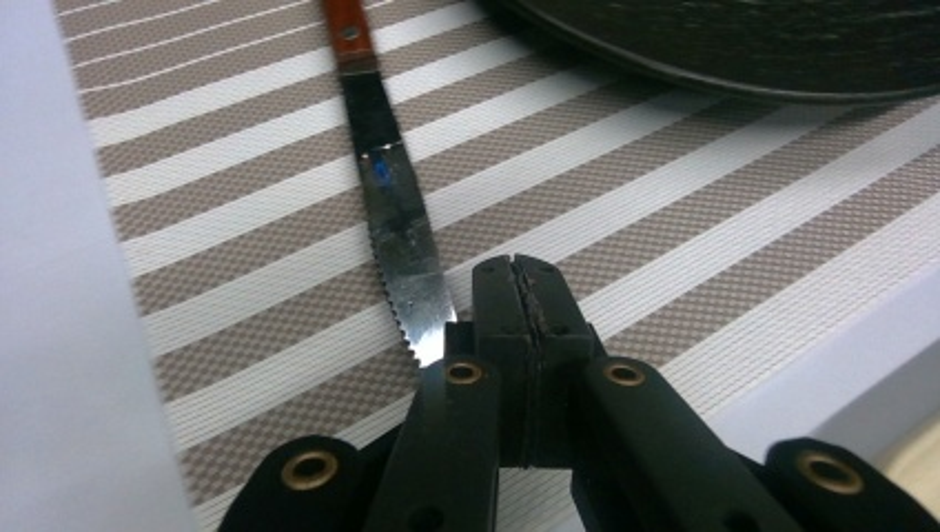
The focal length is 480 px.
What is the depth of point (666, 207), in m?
0.131
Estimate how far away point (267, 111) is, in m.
0.141
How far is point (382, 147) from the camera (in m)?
0.133
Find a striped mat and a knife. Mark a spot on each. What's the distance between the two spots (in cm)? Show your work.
Striped mat: at (690, 233), depth ≈ 12.7 cm
Knife: at (393, 211), depth ≈ 12.3 cm
Difference across the image ≈ 7.8 cm
Depth difference = 12.7 − 12.3 = 0.4 cm
Total distance = √(difference across the image² + depth difference²) = √(7.8² + 0.4²) = 7.8 cm
